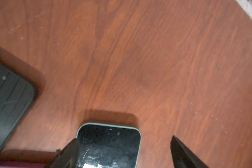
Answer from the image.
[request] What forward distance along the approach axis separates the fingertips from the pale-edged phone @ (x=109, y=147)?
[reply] 0.015 meters.
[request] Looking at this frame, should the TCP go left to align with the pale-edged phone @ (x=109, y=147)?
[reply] Yep.
